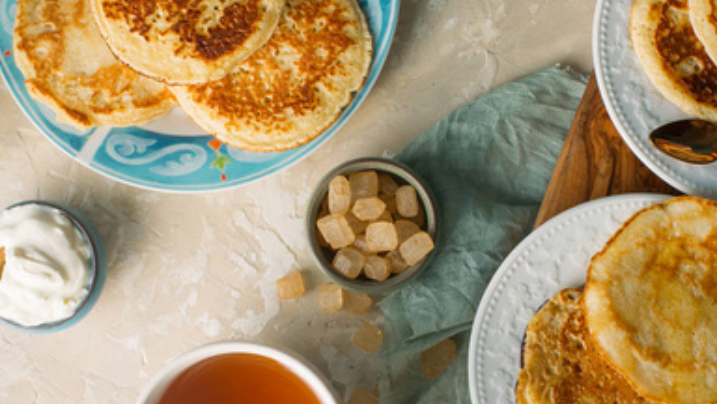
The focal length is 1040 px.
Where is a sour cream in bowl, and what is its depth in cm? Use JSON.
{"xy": [42, 266], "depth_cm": 55.3}
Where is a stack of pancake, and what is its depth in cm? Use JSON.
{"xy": [654, 346], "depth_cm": 50.0}
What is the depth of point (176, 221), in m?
0.60
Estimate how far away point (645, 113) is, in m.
0.52
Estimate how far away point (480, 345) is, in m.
0.53
